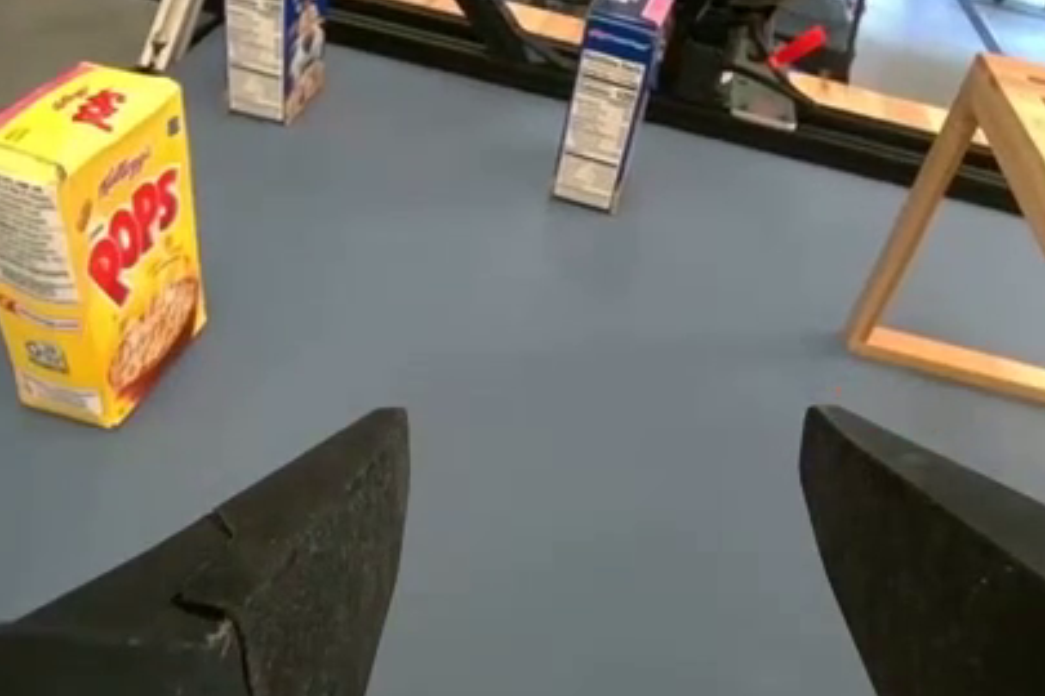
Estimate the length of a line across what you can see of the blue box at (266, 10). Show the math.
Real size ≈ 6.2 cm
Endpoints: (225, 10), (323, 10)
Size in pixels = 323 - 225 = 98 px
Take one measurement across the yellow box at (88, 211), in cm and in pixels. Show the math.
Real size ≈ 12.5 cm
Endpoints: (53, 81), (139, 397)
Size in pixels = sqrt((139 - 53)^2 + (397 - 81)^2) = 327 px
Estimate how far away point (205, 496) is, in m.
0.315
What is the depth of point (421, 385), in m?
0.381
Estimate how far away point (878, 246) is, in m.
0.549
